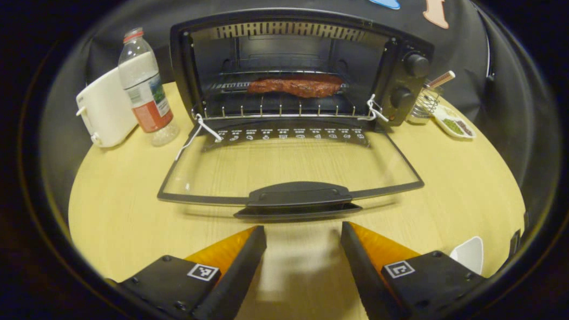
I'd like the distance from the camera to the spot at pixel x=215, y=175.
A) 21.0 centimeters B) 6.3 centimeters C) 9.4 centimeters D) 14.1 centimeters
A
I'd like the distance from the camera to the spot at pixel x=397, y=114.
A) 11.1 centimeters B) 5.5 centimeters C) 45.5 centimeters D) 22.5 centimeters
D
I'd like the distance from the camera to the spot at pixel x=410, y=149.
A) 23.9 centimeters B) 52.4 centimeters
A
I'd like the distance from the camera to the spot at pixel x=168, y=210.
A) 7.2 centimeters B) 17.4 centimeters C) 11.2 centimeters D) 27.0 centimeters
B
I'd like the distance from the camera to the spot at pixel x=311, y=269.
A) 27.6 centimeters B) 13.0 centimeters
B
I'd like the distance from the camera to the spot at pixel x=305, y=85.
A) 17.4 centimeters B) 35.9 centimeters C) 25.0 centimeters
C
